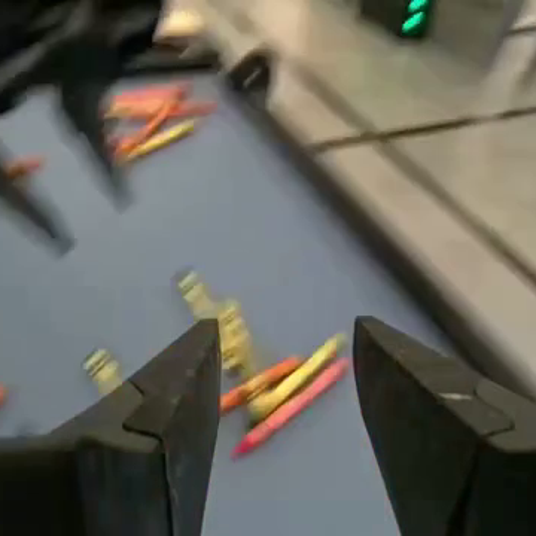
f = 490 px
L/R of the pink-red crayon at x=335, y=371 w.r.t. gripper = Right.
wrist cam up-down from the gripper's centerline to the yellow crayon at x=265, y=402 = Down by 11.3cm.
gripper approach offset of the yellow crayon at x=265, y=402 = 13.5cm.
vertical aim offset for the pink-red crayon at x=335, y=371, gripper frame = Down by 10.9cm.
